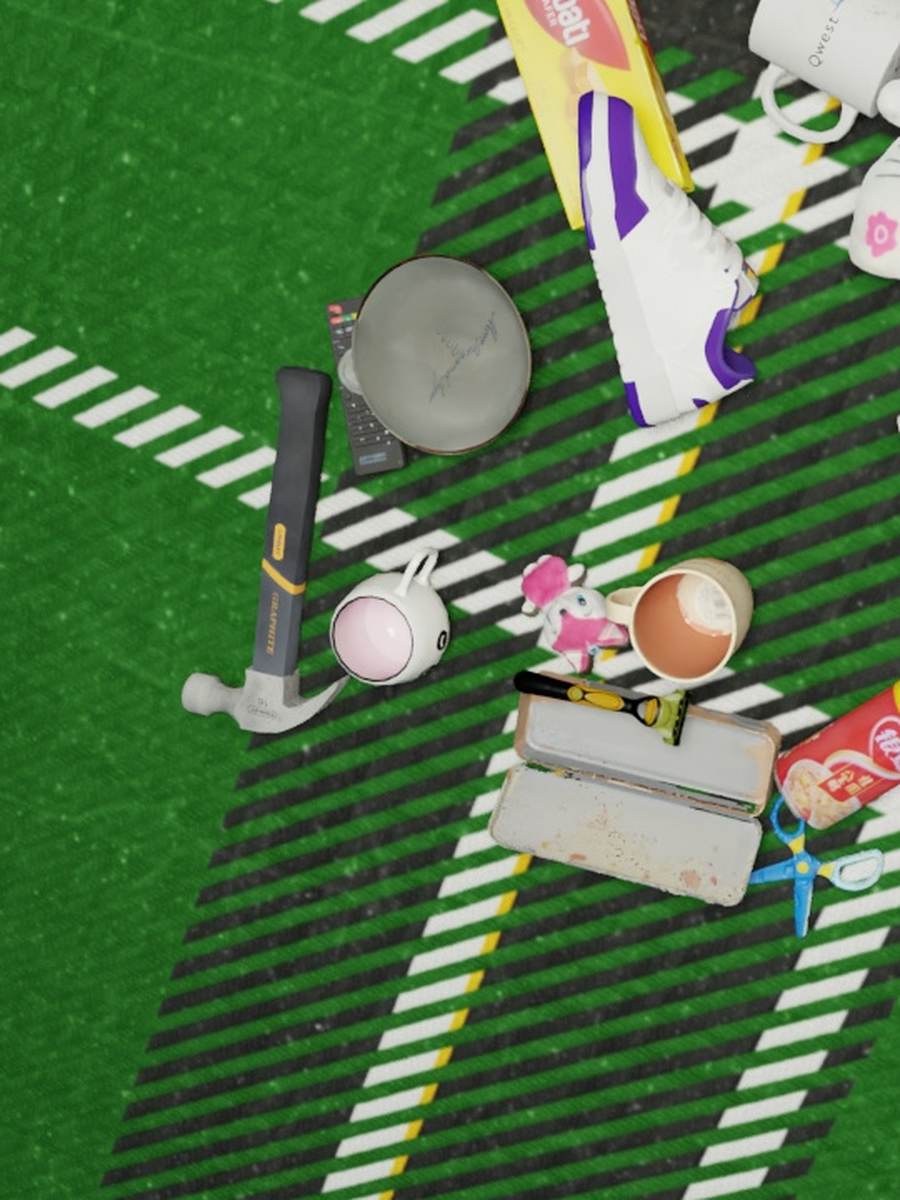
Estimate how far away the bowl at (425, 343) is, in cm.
118.7
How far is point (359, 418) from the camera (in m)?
1.221
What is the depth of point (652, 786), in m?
1.188
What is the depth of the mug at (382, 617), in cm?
123.4
